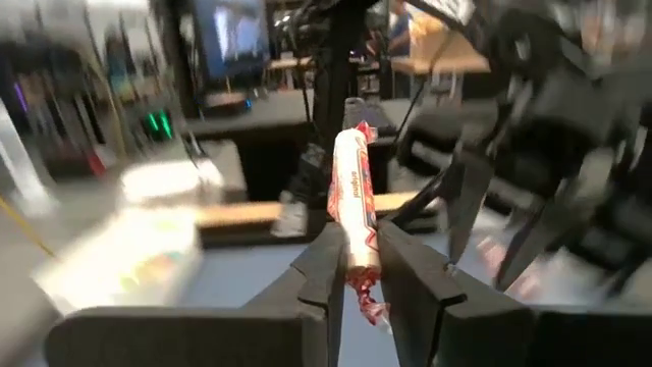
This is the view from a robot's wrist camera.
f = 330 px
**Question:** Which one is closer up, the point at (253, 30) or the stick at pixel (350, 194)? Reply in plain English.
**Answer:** The closer one is the stick at pixel (350, 194).

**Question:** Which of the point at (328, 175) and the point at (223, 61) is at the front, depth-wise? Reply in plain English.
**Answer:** The point at (328, 175) is nearer the lens.

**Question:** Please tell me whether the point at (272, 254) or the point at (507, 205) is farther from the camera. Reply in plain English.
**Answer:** the point at (272, 254)

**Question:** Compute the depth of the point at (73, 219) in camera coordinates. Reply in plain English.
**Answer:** Estimated at 285.9 centimetres.

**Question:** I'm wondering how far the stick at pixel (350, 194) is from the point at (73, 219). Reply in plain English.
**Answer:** 355.3 centimetres

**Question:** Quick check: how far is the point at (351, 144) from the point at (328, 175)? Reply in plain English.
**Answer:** Around 40.8 centimetres.

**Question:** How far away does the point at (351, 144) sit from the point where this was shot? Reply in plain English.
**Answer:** It's about 12.9 centimetres away.

